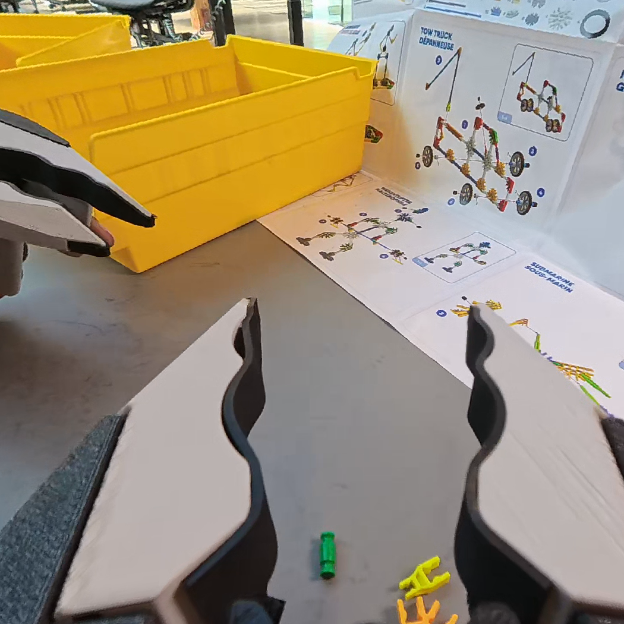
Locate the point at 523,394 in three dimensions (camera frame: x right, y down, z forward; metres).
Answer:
(0.044, 0.017, 0.092)

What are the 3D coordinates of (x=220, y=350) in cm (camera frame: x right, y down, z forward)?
(-2.0, 1.0, 11.3)

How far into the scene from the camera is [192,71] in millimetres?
563

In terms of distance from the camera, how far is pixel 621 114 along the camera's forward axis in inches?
12.06

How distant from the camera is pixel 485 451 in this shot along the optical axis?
9.2 cm

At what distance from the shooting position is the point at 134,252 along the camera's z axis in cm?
36.7

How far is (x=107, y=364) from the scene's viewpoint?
299 mm

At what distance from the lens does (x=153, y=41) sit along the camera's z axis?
372.3 cm

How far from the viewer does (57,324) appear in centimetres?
33.5

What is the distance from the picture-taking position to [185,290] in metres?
0.358

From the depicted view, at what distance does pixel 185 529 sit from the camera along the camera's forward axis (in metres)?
0.070
